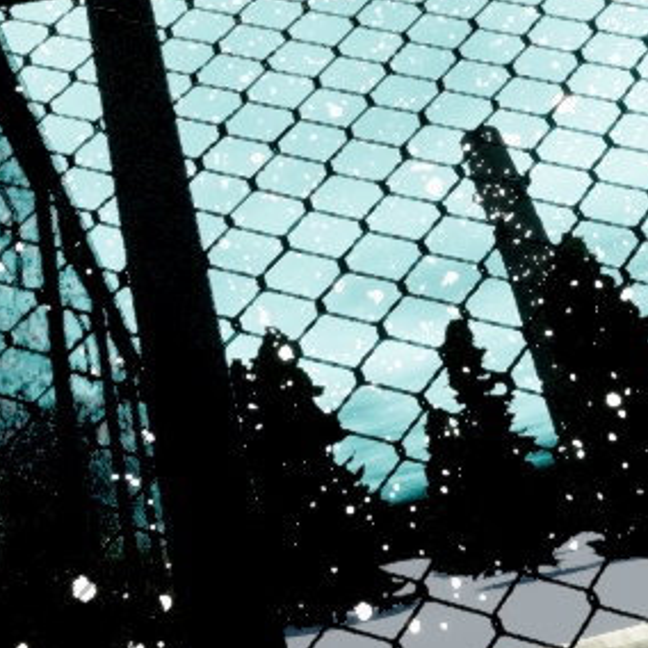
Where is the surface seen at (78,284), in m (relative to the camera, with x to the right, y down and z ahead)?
(-10.38, -1.76, 29.41)

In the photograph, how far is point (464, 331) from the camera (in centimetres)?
3587

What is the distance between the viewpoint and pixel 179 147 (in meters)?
1.73

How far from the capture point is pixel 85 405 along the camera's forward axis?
25.9 metres

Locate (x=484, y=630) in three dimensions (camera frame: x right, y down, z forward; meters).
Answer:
(3.37, 6.65, 17.49)

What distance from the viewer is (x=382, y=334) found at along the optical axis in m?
1.33

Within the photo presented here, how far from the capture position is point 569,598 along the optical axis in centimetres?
2072

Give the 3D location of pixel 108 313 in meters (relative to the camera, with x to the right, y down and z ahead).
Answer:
(-10.52, -0.61, 34.14)

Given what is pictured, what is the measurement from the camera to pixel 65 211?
2457cm

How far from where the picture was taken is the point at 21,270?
19.3 metres

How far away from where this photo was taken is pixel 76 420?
2082 cm

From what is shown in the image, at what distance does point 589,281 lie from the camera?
3547 cm
